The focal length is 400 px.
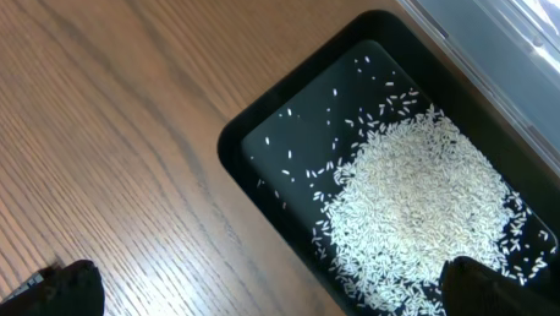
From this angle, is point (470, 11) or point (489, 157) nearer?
point (470, 11)

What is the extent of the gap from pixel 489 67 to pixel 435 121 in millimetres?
65

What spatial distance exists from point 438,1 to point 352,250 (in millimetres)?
226

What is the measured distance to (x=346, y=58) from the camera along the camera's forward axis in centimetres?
35.6

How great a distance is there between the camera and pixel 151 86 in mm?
356

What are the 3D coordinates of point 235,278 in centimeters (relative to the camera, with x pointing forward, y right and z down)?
(34.0, -3.8, 10.2)

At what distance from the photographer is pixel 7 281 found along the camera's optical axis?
1.114 ft

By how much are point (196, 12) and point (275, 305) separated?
270 millimetres

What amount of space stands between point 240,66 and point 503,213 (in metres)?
0.261

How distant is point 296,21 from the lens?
36.3 centimetres

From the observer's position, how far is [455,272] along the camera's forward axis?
0.309 feet

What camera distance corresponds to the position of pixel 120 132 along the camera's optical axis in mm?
352

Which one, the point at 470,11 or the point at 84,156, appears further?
the point at 84,156

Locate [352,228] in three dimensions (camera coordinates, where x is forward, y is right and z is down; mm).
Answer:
(342, 61, 59)

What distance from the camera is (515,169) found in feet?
1.117

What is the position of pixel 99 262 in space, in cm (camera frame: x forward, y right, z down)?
(34.1, -15.6, 9.0)

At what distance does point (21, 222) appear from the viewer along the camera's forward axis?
34.4 centimetres

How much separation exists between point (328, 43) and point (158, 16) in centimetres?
16.0

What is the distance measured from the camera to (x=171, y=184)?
348mm

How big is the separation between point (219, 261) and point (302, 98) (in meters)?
0.158
